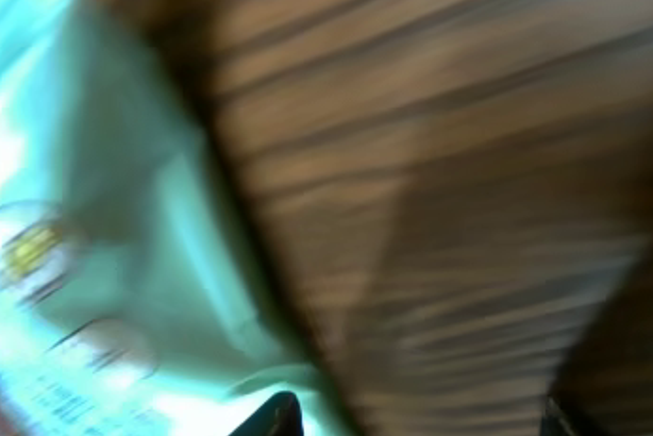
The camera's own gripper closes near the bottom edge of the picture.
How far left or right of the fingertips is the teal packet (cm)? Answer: left: 6.0 cm
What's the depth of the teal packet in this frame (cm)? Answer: 9.1 cm
